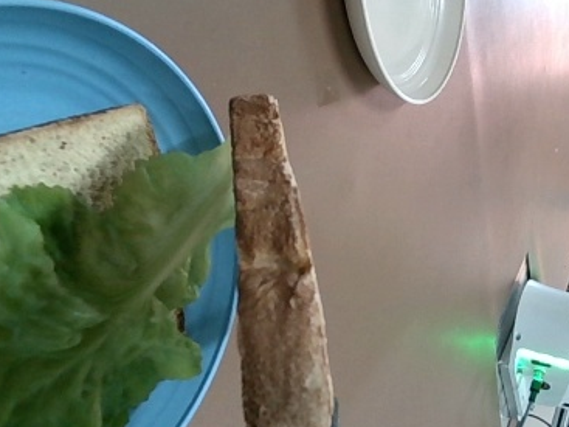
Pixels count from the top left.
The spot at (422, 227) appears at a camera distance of 56.9 cm.
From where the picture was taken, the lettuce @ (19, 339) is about 20.4 cm away.
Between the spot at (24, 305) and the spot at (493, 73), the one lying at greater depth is the spot at (493, 73).
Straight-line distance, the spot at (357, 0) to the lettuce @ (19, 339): 29.1 cm.
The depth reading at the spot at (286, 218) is 14.6 cm.
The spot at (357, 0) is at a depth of 38.8 cm.
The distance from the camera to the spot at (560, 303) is 84.4 cm.
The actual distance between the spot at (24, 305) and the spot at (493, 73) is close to 64.3 cm.
